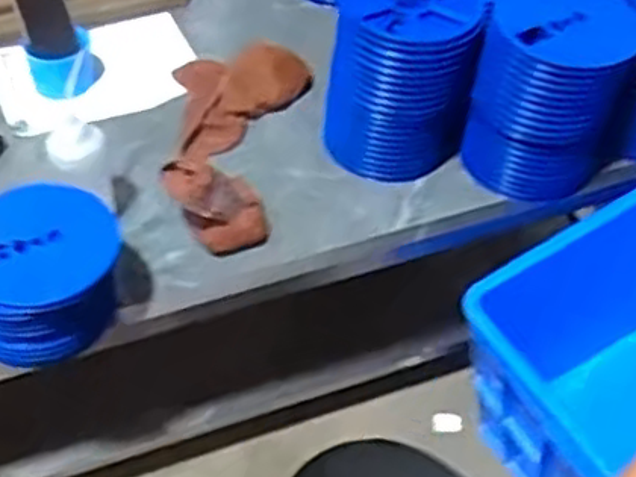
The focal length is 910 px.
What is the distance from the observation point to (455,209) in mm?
1241

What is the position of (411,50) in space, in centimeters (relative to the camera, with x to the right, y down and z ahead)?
(11.0, -22.6, 111.0)

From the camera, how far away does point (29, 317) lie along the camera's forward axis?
93.9 centimetres

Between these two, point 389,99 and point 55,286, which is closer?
point 55,286

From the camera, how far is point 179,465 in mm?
1415

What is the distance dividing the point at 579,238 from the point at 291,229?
409mm

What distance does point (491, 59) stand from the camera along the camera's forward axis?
112.3cm

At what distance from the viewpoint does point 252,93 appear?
128.8cm

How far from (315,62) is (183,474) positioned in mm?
724

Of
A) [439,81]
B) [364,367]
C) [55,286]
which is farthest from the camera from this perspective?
[364,367]

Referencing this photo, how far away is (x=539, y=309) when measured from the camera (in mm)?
1360

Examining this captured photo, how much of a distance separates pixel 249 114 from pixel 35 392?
852 millimetres

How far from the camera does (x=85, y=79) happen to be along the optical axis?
1.342 meters

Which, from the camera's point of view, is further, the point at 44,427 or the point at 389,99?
the point at 44,427

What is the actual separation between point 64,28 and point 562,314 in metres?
0.849

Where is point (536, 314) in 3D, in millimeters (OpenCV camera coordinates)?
(314, 109, 1362)

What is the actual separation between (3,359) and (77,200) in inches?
7.72

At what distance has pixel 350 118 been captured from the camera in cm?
118.1

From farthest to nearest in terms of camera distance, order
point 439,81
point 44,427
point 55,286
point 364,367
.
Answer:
point 44,427 → point 364,367 → point 439,81 → point 55,286

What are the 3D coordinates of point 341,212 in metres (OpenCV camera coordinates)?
(0.029, -0.034, 1.207)

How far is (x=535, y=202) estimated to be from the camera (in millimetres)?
1248

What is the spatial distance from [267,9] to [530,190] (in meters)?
0.554
